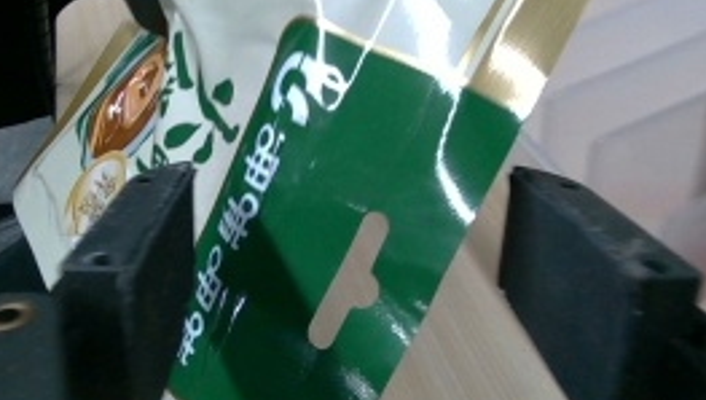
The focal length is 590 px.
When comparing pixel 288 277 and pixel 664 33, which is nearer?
pixel 288 277

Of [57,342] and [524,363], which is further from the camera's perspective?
[524,363]

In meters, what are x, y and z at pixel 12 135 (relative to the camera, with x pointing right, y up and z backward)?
(-0.875, 0.164, -1.404)

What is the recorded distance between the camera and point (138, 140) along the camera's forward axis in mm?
175

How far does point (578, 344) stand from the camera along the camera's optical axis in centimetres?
8.4

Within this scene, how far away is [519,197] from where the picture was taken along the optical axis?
0.10 meters

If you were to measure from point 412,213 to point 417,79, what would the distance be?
0.99 inches

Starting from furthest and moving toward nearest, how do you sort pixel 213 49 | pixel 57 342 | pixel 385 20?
pixel 213 49 → pixel 385 20 → pixel 57 342

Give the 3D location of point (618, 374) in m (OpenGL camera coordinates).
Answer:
(0.032, -0.021, -0.075)

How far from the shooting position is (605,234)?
8.0cm

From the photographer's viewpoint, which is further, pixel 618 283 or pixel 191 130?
pixel 191 130

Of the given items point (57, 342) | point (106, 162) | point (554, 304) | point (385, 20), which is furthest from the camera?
point (106, 162)

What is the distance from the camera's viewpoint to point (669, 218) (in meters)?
0.15

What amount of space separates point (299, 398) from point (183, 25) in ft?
0.32

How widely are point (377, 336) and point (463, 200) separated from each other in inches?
1.17

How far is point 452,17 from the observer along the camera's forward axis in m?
0.11

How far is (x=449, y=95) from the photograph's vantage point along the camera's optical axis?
0.354 ft

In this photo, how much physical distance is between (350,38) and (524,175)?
4.4 centimetres

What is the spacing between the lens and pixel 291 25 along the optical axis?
12.6 cm

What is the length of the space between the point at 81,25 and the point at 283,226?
38.9cm

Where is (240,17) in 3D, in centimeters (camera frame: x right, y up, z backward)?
(-2.7, 4.4, -13.5)

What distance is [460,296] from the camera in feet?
0.72

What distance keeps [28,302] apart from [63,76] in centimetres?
37.3
